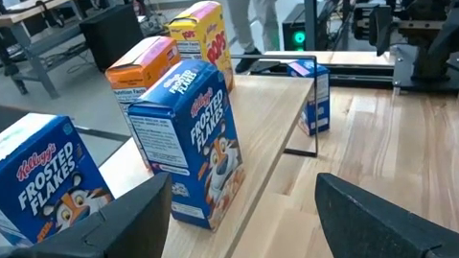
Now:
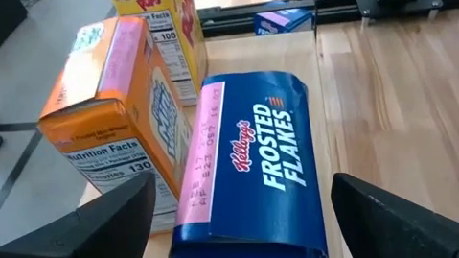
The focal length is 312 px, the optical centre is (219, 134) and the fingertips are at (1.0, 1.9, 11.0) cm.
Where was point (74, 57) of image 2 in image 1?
[133, 49]
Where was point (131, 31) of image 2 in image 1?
[163, 42]
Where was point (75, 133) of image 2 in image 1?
[119, 79]
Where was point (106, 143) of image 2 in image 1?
[132, 87]
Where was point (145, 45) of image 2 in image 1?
[169, 51]
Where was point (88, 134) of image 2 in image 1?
[125, 81]
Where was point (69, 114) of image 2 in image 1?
[120, 69]
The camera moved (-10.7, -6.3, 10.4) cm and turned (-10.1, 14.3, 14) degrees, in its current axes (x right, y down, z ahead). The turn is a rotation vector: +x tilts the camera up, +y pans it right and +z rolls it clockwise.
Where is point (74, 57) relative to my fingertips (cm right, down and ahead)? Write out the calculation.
In image 1: (133, 49)
Lens distortion: small
With the camera's turn undone = (133, 49) rotated by (10.1, -14.3, -14) degrees = (2, 11)
Parallax in x = 2 - 74 = -72 px
Pixels from centre = 2 - 219 = -217 px
Depth = (focal length * move right - pixels from centre * move ahead) / parallax = (312 * (-10.7) - (-217) * 10.4) / (-72) = (-3338.4 - (-2256.8)) / (-72) = -1081.6 / (-72) = 15.0 cm
Right of the camera = (x - centre x) * depth / focal length = (74 - 219) * 15.0 / 312 = -7.0 cm
Down from the camera = (y - centre y) * depth / focal length = (57 - 134) * 15.0 / 312 = -3.7 cm
Offset = (right, down, depth) - fingertips = (-7.0, -3.7, 15.0) - (1.0, 1.9, 11.0) = (-8.0, -5.6, 4.0) cm
Would the fingertips close on that exact spot? no
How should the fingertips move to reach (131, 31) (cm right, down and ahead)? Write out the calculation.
In image 1: (163, 42)
Lens distortion: small
With the camera's turn undone = (163, 42) rotated by (10.1, -14.3, -14) degrees = (38, -4)
Parallax in x = 38 - 131 = -93 px
Pixels from centre = 38 - 219 = -181 px
Depth = (focal length * move right - pixels from centre * move ahead) / parallax = (312 * (-10.7) - (-181) * 10.4) / (-93) = (-3338.4 - (-1882.4)) / (-93) = -1456 / (-93) = 15.7 cm
Right of the camera = (x - centre x) * depth / focal length = (131 - 219) * 15.7 / 312 = -4.4 cm
Down from the camera = (y - centre y) * depth / focal length = (31 - 134) * 15.7 / 312 = -5.2 cm
Offset = (right, down, depth) - fingertips = (-4.4, -5.2, 15.7) - (1.0, 1.9, 11.0) = (-5.4, -7.1, 4.7) cm
Would the fingertips close on that exact spot? no
